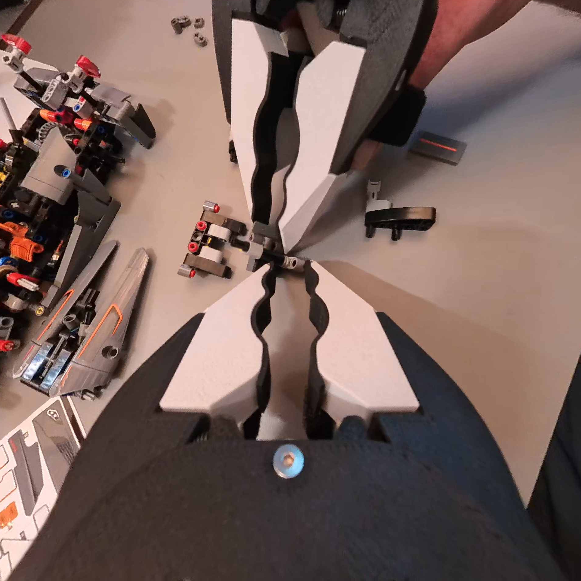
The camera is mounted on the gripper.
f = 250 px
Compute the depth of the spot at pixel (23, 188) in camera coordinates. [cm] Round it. 18 centimeters
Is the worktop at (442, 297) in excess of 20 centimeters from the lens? No
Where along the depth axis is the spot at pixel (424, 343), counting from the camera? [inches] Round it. 6 inches
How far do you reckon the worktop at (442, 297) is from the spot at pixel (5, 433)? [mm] 312 millimeters
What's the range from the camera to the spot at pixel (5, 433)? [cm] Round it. 18 centimeters
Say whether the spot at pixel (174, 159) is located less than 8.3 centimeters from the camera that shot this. No
